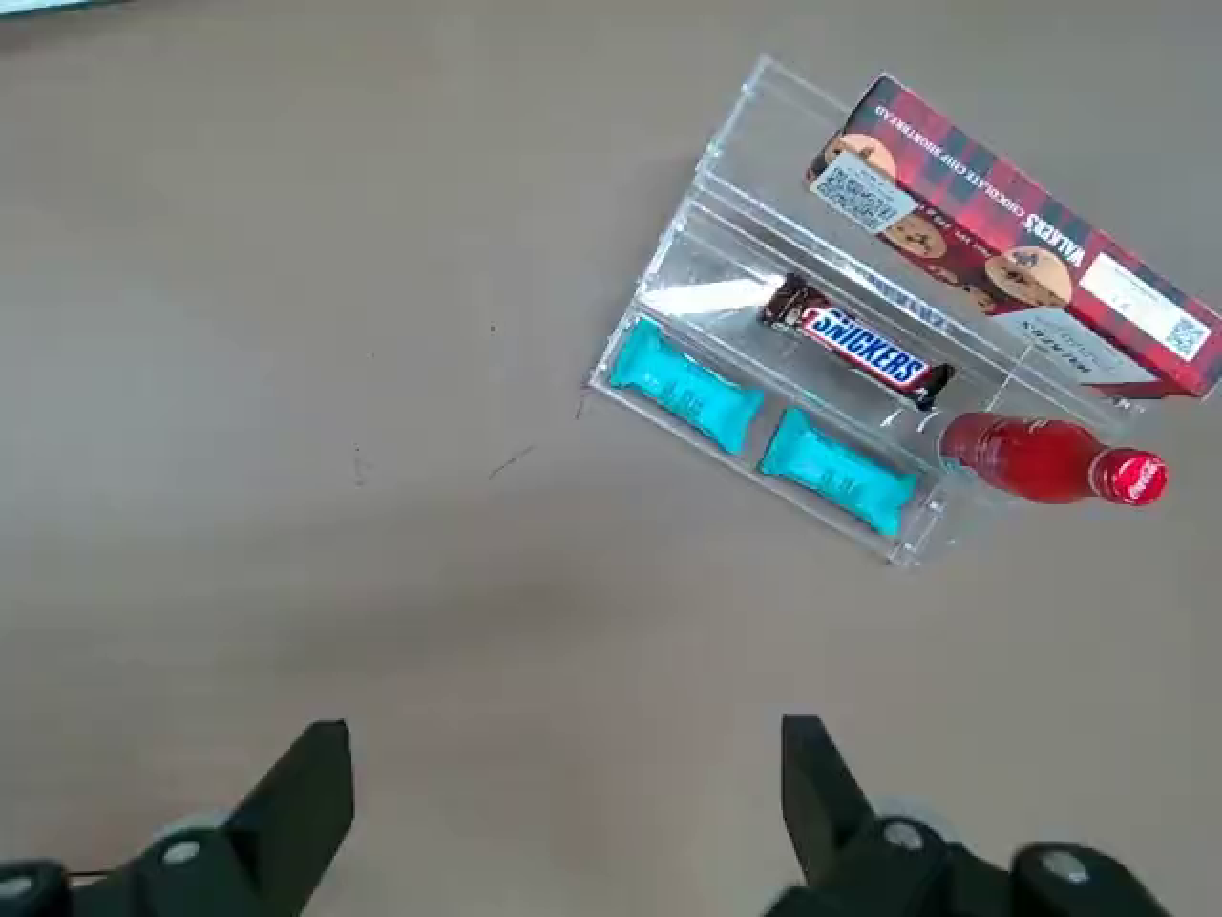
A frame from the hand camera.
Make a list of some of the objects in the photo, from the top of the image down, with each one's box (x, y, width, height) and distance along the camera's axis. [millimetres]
- clear plastic tray: [590, 59, 548, 508]; 522 mm
- red cookie box: [806, 75, 416, 324]; 379 mm
- Snickers chocolate bar: [760, 273, 195, 138]; 524 mm
- turquoise wrapped snack: [609, 319, 155, 136]; 591 mm
- turquoise wrapped snack: [758, 407, 160, 132]; 599 mm
- red bottle: [939, 413, 230, 93]; 431 mm

